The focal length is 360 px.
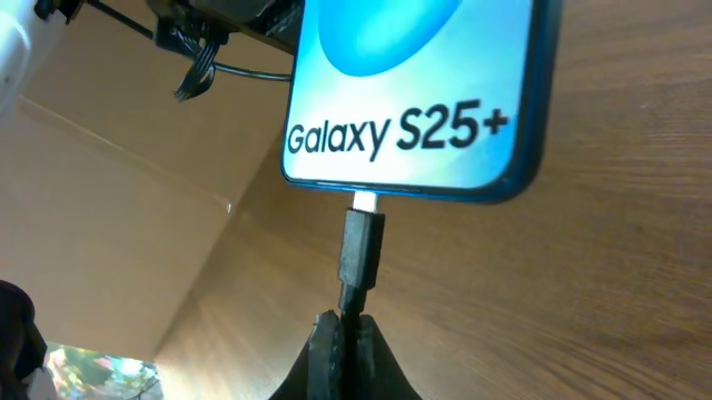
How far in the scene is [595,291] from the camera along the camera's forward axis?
0.278 meters

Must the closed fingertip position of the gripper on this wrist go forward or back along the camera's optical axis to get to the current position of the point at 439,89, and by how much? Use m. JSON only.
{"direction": "back", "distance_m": 0.023}

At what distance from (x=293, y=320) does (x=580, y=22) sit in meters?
0.528

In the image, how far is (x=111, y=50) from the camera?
0.695m

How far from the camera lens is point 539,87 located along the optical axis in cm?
6.1

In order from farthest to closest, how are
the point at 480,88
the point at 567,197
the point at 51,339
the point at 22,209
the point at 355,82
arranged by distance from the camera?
the point at 51,339 → the point at 22,209 → the point at 567,197 → the point at 355,82 → the point at 480,88

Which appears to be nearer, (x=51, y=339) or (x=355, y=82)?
(x=355, y=82)

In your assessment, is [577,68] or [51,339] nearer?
[577,68]

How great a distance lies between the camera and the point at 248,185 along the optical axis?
2.907 ft

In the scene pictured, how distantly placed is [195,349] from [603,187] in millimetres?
707

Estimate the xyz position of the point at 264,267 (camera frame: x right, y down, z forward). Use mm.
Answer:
(-160, 124, 651)

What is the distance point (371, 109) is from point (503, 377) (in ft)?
0.963

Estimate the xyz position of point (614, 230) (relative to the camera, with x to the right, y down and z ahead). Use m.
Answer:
(0.211, 0.026, 0.289)

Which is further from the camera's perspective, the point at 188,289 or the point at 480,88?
the point at 188,289

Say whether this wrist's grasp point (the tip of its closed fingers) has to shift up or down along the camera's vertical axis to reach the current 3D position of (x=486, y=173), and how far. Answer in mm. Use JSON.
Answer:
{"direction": "up", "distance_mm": 39}

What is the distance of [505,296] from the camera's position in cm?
32.5

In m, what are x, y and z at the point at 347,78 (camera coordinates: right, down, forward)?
(-0.001, -0.031, 0.092)

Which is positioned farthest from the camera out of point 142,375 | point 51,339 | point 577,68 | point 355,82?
point 142,375

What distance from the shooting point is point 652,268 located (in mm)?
260

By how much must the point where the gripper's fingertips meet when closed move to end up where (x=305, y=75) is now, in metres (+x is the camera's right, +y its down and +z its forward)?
(-0.014, -0.071, 0.011)

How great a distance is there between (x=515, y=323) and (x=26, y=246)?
83.5cm

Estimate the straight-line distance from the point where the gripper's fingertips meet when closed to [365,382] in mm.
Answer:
36

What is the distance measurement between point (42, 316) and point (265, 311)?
0.480m

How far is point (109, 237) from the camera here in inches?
29.14

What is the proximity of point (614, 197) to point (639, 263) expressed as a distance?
61 mm

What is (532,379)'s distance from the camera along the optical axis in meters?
0.279

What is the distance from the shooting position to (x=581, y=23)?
1.351 ft
